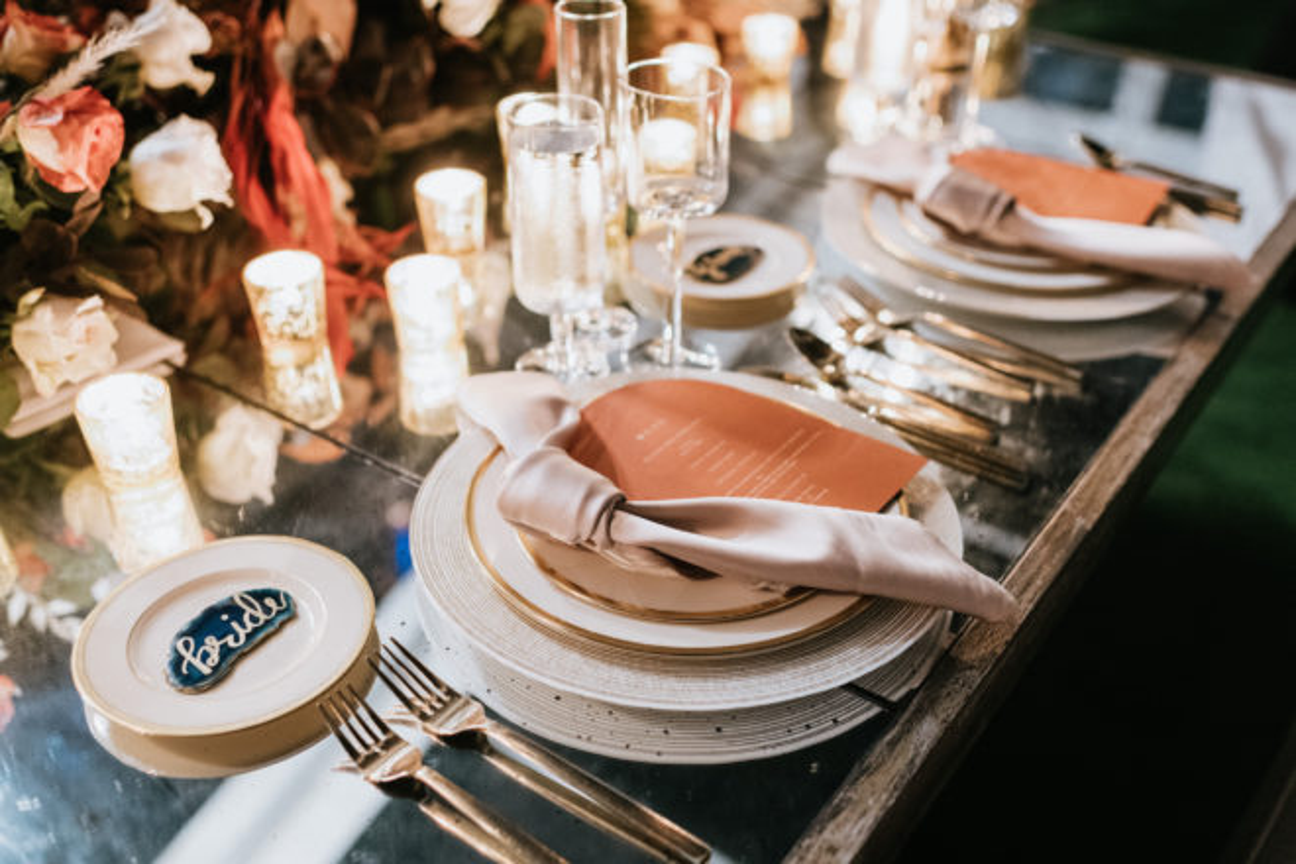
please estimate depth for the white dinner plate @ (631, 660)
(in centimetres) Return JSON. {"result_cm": 94.7}
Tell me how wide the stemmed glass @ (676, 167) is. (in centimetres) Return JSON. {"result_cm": 6.7}
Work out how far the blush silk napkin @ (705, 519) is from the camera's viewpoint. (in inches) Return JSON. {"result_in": 39.5}
